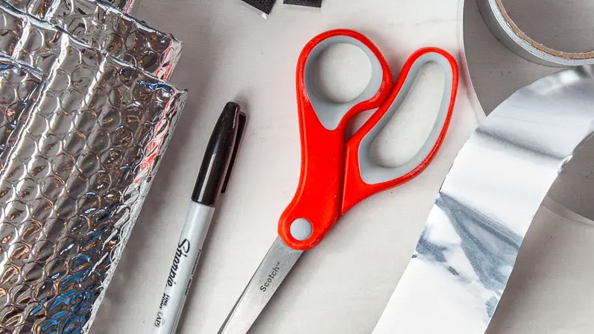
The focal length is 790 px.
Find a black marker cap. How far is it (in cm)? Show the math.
Pixel: (220, 155)
Endpoints: (203, 204), (237, 104)
Span in pixels = sqrt((237 - 203)**2 + (204 - 104)**2) = 106 px
Physical span ~ 5.1 cm
Depth = focal length * physical span / span in pixels = 790 * 5.1 / 106 = 38.0 cm
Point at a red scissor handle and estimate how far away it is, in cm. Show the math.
Pixel: (326, 140)
Endpoints: (300, 249), (350, 31)
Span in pixels = sqrt((350 - 300)**2 + (249 - 31)**2) = 224 px
Physical span ~ 10.7 cm
Depth = focal length * physical span / span in pixels = 790 * 10.7 / 224 = 37.7 cm
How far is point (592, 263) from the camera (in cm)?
39.7
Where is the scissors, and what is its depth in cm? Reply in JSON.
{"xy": [331, 171], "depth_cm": 37.8}
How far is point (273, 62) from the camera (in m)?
0.39
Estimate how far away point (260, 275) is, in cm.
37.7
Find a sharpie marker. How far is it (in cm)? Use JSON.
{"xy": [194, 230], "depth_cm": 37.7}
